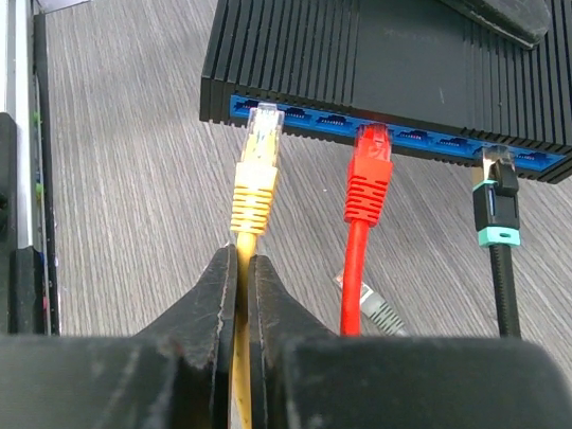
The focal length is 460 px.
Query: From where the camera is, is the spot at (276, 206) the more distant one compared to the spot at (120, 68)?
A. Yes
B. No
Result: B.
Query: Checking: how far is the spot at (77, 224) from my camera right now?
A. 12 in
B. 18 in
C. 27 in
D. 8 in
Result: A.
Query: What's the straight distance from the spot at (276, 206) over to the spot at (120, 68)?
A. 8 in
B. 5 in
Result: A.
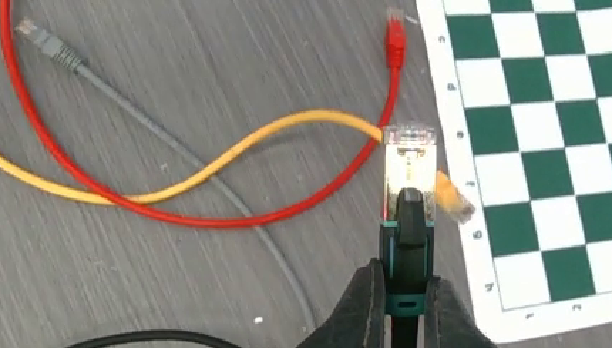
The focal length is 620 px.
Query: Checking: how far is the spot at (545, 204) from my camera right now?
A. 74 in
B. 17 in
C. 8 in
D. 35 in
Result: B.
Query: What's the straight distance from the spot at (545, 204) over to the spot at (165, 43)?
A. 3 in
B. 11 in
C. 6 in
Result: B.
